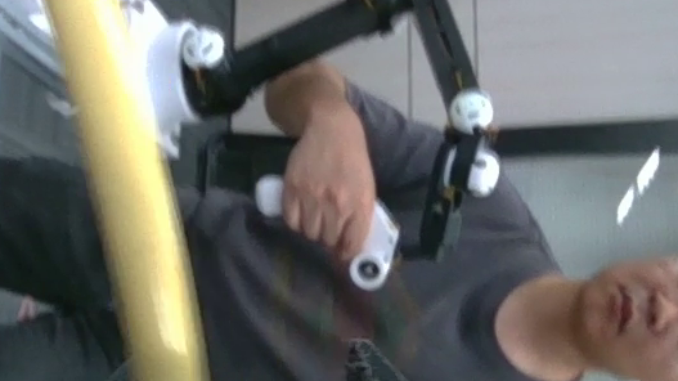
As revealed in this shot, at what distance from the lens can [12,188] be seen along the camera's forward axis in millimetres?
1064

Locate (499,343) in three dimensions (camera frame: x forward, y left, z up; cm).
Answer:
(95.7, -17.9, -17.3)

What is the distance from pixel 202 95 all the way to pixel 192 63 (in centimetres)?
3.8

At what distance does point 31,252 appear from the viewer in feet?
3.415

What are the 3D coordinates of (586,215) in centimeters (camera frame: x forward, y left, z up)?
(380.0, -107.7, -11.6)

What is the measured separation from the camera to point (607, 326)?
34.79 inches

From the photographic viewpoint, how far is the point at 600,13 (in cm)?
391.6

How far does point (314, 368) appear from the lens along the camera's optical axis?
972 mm

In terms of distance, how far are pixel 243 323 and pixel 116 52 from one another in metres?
0.908

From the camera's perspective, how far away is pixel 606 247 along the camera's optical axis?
376.9 cm

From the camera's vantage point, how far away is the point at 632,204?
3.775 meters

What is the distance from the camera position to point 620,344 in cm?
88.0

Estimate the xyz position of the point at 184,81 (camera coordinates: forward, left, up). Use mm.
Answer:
(908, 171, 118)

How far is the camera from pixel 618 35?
3884 mm
